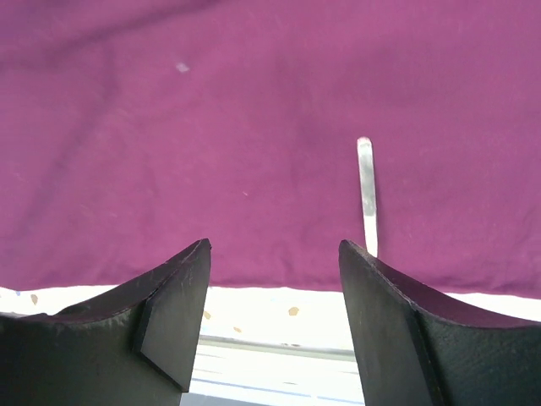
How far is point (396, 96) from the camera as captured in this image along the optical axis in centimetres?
22.3

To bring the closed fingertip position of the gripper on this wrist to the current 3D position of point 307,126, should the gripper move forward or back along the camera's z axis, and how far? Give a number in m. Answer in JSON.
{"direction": "forward", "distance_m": 0.096}

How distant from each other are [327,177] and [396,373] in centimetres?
19.2

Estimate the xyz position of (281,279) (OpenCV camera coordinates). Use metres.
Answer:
(0.004, 0.066, 0.311)

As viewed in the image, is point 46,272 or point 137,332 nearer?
point 137,332

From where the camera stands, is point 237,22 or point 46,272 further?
point 46,272

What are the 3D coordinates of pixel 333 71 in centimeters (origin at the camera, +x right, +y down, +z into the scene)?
(3.8, -9.3, 22.4)

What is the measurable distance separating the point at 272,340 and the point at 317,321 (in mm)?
61

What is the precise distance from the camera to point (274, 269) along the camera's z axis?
0.309 m

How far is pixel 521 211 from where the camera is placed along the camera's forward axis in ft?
0.776

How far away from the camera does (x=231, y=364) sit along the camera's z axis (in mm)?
395

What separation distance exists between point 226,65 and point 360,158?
0.118m

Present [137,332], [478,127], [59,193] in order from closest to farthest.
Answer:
[137,332], [478,127], [59,193]

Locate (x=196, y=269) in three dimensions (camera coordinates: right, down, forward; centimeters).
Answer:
(-3.0, 2.3, 12.3)

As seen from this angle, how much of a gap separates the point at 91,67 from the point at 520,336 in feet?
1.026

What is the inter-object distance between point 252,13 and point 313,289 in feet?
0.749

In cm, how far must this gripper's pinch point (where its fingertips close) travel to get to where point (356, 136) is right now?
12.9

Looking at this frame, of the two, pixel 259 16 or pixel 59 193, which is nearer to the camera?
pixel 259 16

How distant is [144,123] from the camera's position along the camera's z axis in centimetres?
27.5

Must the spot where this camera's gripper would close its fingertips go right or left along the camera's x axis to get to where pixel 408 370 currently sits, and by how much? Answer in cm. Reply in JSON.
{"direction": "right", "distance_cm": 3.0}

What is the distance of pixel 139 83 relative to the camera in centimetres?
26.0

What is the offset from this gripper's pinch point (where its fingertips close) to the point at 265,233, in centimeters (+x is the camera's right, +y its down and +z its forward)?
(-1.0, 0.4, 14.7)

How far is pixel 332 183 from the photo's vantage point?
26.1 centimetres

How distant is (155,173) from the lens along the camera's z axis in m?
0.296

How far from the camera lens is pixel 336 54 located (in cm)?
21.9

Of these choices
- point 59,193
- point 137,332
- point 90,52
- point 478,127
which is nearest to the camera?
point 137,332

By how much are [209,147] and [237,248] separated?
0.097m
